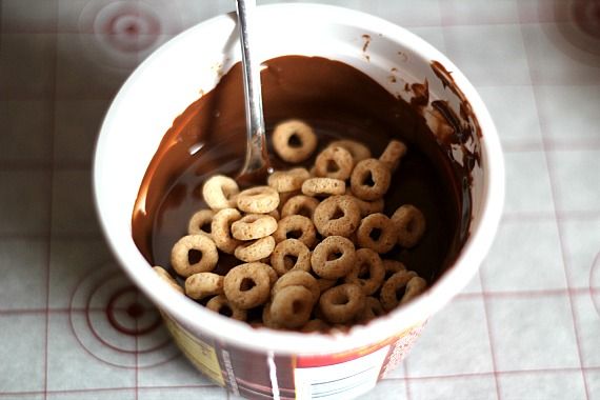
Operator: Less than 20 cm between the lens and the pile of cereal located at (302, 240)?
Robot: no
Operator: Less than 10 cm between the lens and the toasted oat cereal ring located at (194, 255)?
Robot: no
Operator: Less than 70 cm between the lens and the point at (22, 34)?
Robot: yes
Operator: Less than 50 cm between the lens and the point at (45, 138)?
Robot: yes
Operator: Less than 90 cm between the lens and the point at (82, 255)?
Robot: yes
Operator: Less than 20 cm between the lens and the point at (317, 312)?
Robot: no
